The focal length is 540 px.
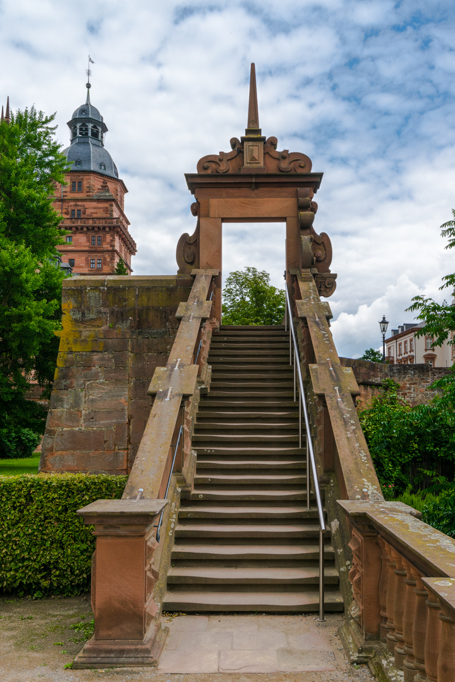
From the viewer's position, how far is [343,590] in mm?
4457

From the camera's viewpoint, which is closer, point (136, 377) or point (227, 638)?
point (227, 638)

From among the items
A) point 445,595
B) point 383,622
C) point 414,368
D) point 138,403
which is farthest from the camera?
point 414,368

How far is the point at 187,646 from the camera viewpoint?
3836 millimetres

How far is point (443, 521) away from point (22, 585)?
192 inches

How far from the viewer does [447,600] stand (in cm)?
209

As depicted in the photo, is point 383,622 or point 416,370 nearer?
point 383,622

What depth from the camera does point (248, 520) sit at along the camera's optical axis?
5.42 meters

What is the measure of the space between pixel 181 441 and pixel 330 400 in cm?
160

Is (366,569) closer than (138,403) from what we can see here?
Yes

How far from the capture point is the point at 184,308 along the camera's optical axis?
7.67 metres

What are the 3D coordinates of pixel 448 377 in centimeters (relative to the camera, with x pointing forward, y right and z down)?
(654, 268, 45)

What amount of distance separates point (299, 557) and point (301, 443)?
1.74 m

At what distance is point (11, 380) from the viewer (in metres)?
16.8

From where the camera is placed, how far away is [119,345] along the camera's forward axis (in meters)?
9.20

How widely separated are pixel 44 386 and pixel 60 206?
161ft

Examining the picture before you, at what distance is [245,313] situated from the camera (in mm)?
28109

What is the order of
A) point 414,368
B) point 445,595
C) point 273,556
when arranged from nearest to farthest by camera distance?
point 445,595, point 273,556, point 414,368

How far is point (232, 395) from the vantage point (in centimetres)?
762

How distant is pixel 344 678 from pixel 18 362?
50.6ft

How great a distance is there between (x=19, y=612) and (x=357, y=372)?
39.9 feet

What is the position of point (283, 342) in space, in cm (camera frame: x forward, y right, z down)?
(960, 99, 3)

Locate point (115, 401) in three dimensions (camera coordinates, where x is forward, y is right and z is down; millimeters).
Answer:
(9008, -1872, 1007)
